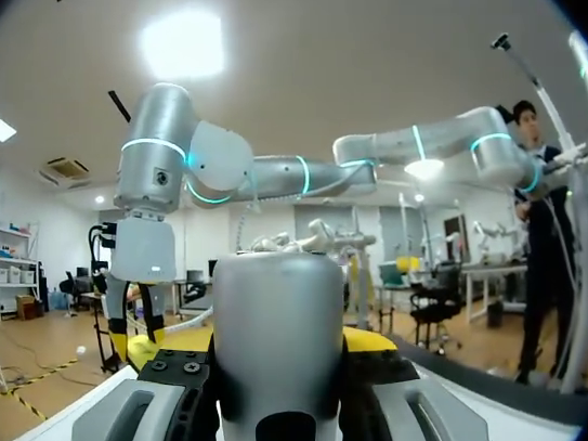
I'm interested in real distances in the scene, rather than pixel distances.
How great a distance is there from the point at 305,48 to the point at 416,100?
1415 millimetres

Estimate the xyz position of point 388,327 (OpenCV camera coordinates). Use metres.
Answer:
(1.168, 1.291, 2.418)

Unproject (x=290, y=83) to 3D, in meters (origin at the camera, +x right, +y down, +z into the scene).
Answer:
(-0.017, -1.338, 1.963)

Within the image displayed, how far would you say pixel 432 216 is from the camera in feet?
15.323

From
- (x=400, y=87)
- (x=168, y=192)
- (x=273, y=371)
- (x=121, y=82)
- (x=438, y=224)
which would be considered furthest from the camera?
(x=438, y=224)

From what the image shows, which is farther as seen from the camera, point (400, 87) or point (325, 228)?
point (400, 87)

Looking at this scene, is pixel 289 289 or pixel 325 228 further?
pixel 325 228

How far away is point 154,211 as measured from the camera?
0.249 metres

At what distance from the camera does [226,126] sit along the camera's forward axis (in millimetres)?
2530

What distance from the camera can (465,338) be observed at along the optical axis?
1.767 meters

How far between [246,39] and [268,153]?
197.1cm

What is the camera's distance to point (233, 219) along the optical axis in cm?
475.3

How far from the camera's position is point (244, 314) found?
7.0 centimetres

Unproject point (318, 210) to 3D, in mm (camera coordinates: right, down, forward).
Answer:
(536, -210, 4921)

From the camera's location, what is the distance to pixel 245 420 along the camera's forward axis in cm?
6.0

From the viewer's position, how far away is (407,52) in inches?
57.18

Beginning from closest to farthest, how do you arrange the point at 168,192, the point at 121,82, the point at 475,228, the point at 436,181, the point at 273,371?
the point at 273,371 < the point at 168,192 < the point at 121,82 < the point at 475,228 < the point at 436,181

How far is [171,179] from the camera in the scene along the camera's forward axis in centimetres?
25.8

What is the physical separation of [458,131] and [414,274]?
4.292 meters

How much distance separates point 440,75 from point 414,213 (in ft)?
11.355

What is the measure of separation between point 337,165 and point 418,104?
2.462m

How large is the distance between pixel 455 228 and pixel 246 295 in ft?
18.597

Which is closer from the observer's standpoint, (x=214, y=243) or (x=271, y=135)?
(x=271, y=135)
